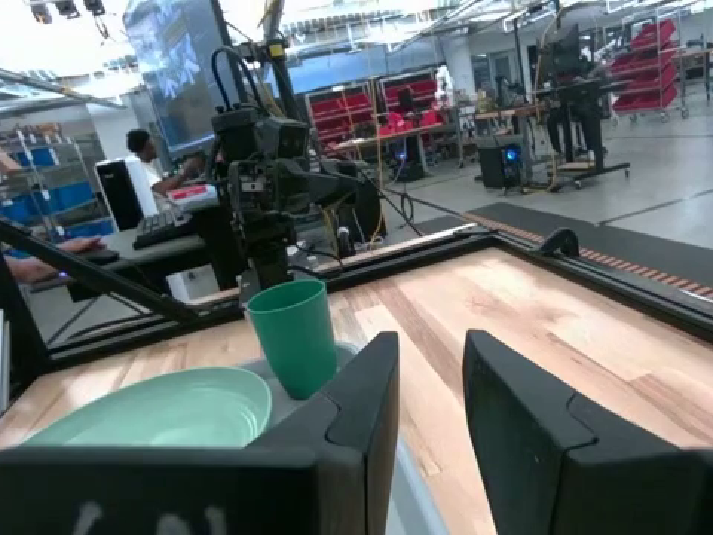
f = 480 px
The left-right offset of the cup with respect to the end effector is 101 mm to the left.
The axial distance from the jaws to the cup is 309 mm.
